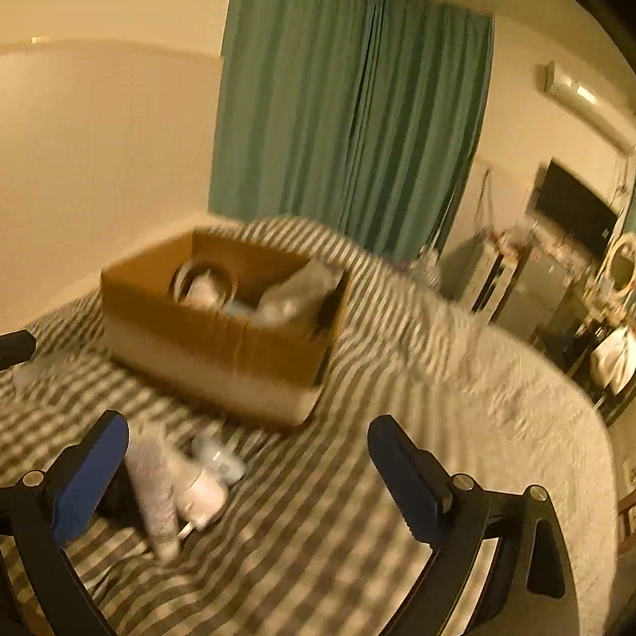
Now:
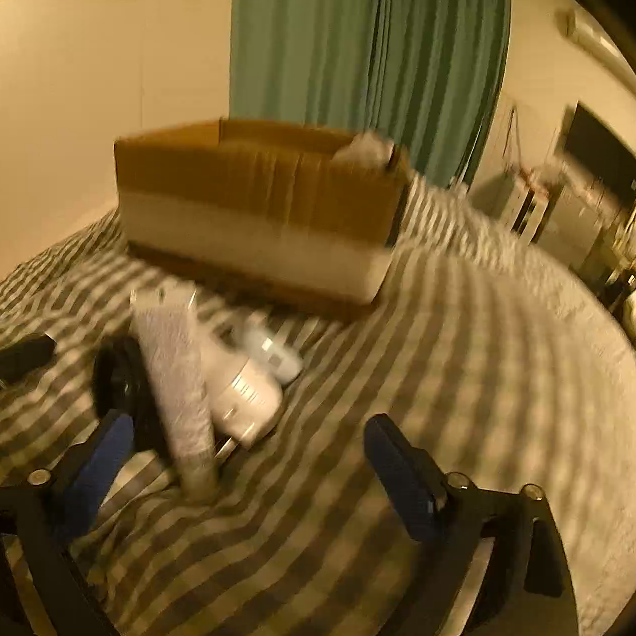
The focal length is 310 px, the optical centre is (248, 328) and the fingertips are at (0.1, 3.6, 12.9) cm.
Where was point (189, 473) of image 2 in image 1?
[160, 546]
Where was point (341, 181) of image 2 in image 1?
[276, 343]
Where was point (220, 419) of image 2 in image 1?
[182, 510]
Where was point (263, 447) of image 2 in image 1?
[212, 531]
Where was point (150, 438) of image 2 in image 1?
[130, 519]
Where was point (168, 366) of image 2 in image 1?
[146, 476]
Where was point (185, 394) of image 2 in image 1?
[158, 496]
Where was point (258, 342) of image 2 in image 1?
[210, 455]
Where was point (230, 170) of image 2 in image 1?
[192, 323]
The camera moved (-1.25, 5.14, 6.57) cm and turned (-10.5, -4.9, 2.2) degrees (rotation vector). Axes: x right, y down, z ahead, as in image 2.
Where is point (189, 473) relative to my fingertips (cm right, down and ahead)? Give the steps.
In image 1: (160, 546)
Lens distortion: too large to triangulate
Depth ≈ 15.3 cm
Right of the camera ≈ -3.2 cm
Down from the camera ≈ 7.9 cm
From the fingertips = (right, down, depth) - fingertips = (-3.2, 7.9, 15.3) - (0.1, 3.6, 12.9) = (-3.3, 4.3, 2.4) cm
Would closing now pinch that exact spot? no
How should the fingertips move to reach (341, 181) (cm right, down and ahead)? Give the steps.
In image 1: (276, 343)
Lens distortion: too large to triangulate
Depth ≈ 15.5 cm
Right of the camera ≈ 5.2 cm
Down from the camera ≈ -8.3 cm
From the fingertips = (right, down, depth) - fingertips = (5.2, -8.3, 15.5) - (0.1, 3.6, 12.9) = (5.1, -11.9, 2.6) cm
Would closing now pinch that exact spot? no
